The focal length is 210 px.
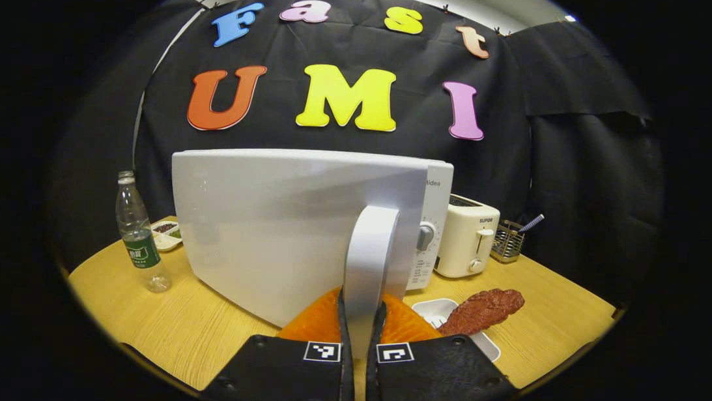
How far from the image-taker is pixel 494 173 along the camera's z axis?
0.71 meters

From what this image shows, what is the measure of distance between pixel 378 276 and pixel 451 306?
0.737ft

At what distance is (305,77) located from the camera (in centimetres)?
60.7

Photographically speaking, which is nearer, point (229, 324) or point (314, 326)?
point (314, 326)

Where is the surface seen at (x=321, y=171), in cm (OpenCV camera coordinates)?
(-2.1, -1.9, 12.2)

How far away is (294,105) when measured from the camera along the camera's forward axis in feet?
2.04

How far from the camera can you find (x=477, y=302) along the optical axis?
0.20 m

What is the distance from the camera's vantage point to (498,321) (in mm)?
161

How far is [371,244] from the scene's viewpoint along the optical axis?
0.335ft

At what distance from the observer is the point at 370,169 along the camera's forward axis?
0.12 metres

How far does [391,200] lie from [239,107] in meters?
0.72

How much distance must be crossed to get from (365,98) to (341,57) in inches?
8.71

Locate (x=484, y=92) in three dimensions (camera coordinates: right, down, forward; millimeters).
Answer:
(548, -526, 651)

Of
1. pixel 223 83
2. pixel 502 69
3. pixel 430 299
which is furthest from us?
pixel 502 69

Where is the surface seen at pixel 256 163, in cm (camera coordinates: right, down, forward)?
(-7.0, -2.9, 13.3)

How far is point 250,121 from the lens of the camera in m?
0.60

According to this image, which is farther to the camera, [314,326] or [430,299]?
[430,299]

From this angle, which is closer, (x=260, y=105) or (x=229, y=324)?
(x=229, y=324)

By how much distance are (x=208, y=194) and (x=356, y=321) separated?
168 millimetres

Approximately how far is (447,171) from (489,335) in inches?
11.39

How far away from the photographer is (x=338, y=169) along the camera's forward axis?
0.12 meters

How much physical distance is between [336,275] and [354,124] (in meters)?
0.65

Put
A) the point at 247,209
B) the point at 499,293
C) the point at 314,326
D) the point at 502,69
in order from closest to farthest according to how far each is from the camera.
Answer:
1. the point at 314,326
2. the point at 247,209
3. the point at 499,293
4. the point at 502,69
